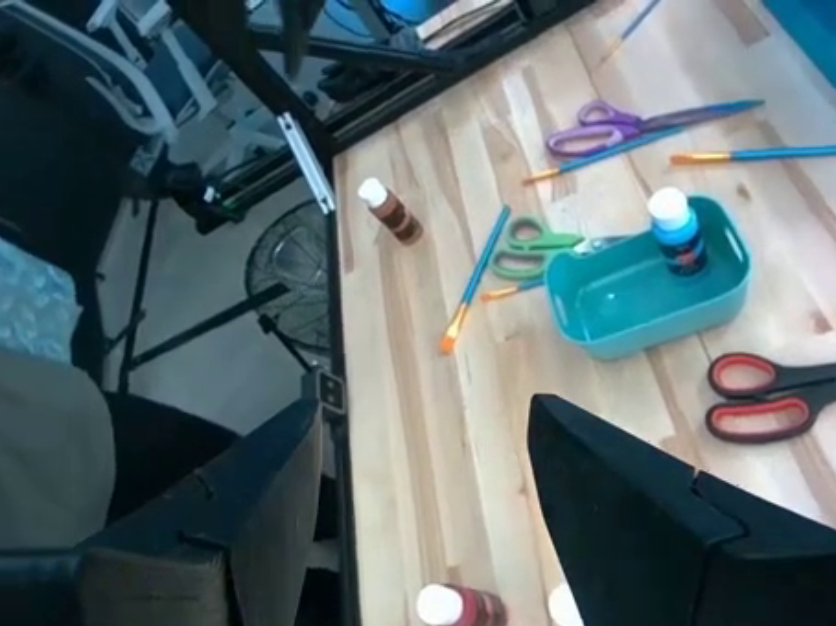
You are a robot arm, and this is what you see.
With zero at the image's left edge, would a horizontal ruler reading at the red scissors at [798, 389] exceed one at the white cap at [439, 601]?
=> yes
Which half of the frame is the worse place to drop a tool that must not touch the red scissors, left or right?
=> right
